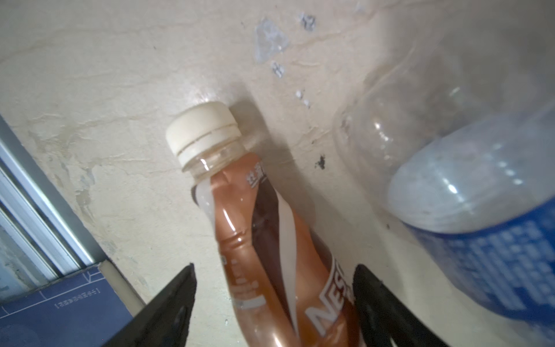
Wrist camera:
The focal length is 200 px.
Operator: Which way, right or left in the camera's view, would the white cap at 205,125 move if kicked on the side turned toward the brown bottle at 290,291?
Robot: left
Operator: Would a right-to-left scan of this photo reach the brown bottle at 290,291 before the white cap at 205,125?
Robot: yes
